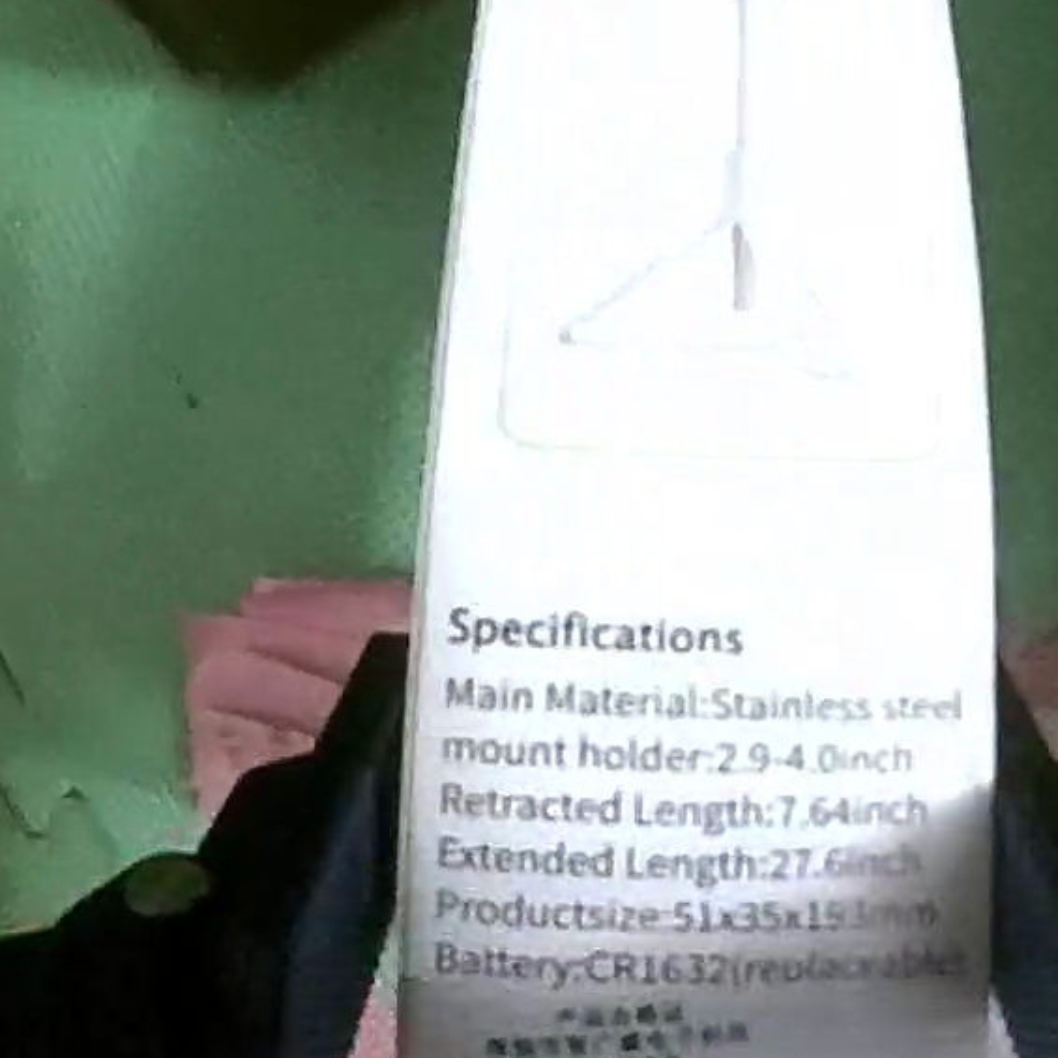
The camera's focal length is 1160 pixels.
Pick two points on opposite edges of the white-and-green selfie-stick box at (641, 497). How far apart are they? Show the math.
Real span ~ 5.2 cm
Edges: (425, 491), (988, 508)
Apparent span = sqrt((988 - 425)**2 + (508 - 491)**2) = 563 px
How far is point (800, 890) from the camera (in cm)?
9.1
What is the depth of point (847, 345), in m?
0.11
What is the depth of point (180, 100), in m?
0.24
